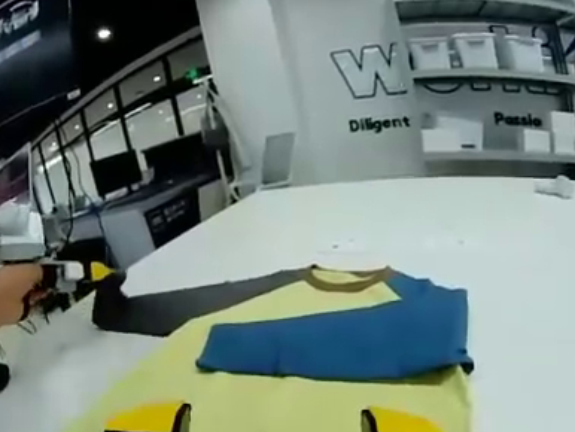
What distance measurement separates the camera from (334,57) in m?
2.498

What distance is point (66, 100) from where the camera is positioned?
1.738 ft

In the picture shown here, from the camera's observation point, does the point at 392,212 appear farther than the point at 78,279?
Yes

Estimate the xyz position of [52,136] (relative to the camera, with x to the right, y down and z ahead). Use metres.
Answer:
(-4.500, -1.781, 4.791)

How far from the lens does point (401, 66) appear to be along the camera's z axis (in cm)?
232.3

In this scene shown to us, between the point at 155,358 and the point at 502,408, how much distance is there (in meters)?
0.367

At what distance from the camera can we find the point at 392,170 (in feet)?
8.640

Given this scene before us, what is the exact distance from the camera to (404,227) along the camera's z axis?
60.3cm

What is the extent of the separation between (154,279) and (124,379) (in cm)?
30.5

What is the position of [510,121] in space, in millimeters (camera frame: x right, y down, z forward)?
(1872, -877, 2095)

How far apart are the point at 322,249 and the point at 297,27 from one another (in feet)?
8.631

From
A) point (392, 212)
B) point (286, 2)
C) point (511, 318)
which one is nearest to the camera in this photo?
point (511, 318)

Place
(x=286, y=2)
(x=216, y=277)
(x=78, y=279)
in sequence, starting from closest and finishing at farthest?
(x=78, y=279) → (x=216, y=277) → (x=286, y=2)

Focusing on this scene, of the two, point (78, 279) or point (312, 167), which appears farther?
point (312, 167)

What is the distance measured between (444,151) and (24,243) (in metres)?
2.176

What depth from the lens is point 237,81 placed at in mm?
2581

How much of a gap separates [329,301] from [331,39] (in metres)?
2.675

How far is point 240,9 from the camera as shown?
235.4 centimetres

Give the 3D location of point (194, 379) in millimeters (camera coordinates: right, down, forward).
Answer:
(-97, 168, 285)

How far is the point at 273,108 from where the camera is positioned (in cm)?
255.1

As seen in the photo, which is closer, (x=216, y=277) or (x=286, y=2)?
(x=216, y=277)

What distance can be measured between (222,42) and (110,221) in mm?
1832

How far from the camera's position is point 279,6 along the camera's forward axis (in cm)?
241.9
